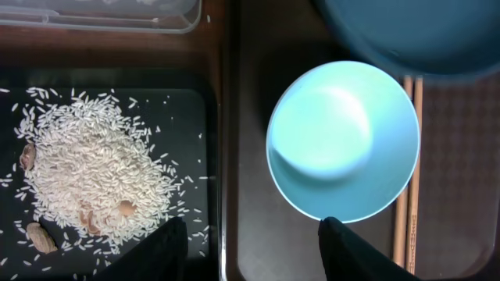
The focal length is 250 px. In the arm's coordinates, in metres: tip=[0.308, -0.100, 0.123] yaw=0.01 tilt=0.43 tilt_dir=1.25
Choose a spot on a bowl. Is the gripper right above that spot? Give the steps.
Bowl: at (343, 140)
Going straight down, the gripper lands at: (229, 171)
Offset right in the picture ≈ 0.103 m
Offset up in the picture ≈ 0.027 m
Picture right, in the arm's axes = (cos(yaw), sin(yaw)) = (cos(0.01), sin(0.01)) = (1.000, 0.010)
Picture up, in the arm's axes = (-sin(yaw), cos(yaw)) = (-0.010, 1.000)
Move = offset right * picture right + offset up * picture up = 0.103 * (1.000, 0.010) + 0.027 * (-0.010, 1.000) = (0.103, 0.028) m
Target = tip + move = (0.308, -0.100) + (0.103, 0.028) = (0.411, -0.072) m
Distance to move = sqrt(0.103^2 + 0.028^2) = 0.107 m
Lined up (within 0.02 m)? 0.107 >= 0.02, so no
